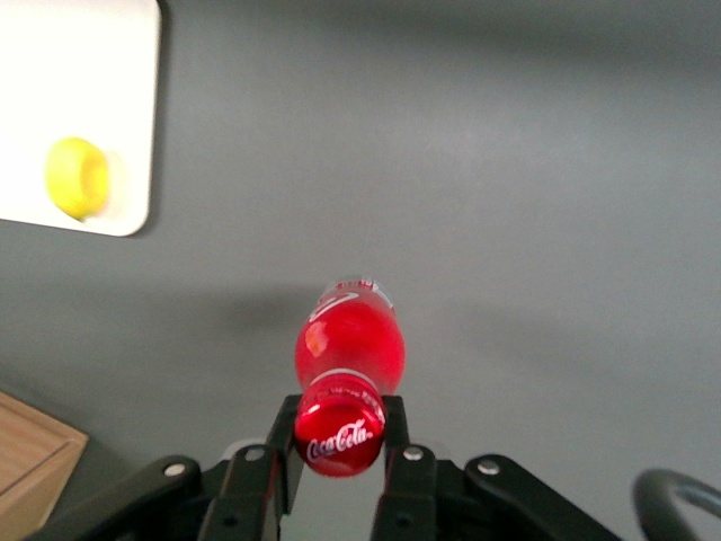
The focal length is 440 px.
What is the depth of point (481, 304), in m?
0.494
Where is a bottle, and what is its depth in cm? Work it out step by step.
Pixel: (349, 346)
Edge pixels: (297, 376), (401, 376)
Span in the image = 401 - 297 = 104 px
True span ~ 4.4 cm
Distance = focal length * true span / span in the image = 440 * 4.4 / 104 = 18.6 cm
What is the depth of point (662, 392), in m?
0.512
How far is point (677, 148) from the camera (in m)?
0.462
